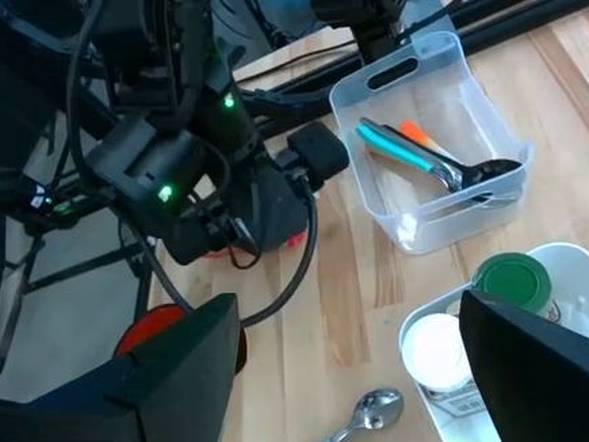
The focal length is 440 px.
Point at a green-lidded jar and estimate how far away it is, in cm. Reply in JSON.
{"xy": [511, 278], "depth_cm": 26.1}
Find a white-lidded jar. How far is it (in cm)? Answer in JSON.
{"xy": [432, 347], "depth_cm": 26.1}
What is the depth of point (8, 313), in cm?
214.0
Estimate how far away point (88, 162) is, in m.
0.273
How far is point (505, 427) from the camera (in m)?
0.095
